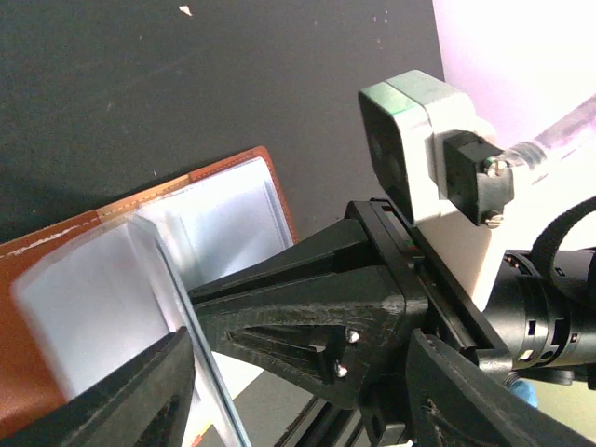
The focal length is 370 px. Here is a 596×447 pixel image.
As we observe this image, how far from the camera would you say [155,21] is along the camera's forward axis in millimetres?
153

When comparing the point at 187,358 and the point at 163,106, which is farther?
the point at 163,106

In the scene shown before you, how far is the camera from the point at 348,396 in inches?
5.79

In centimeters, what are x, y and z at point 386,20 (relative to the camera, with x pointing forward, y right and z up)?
(37.5, 9.1, 21.3)

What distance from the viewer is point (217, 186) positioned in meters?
0.166

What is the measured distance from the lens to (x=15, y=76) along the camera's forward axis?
0.111 meters

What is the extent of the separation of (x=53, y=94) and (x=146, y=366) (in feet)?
0.333

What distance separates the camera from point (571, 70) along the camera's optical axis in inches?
20.87

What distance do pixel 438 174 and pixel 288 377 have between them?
9.9 centimetres

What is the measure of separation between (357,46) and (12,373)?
0.316 metres

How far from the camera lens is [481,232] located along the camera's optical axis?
0.390 ft

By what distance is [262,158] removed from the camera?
0.621 ft

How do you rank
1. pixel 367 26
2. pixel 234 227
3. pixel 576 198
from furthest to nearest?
pixel 576 198, pixel 367 26, pixel 234 227

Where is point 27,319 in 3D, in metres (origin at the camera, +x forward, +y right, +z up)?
(0.107, -0.080, -0.028)

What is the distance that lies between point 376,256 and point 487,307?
47 mm

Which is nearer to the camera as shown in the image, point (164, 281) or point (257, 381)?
point (164, 281)

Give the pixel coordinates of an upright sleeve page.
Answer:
(185,316)

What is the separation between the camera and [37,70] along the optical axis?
11.6cm
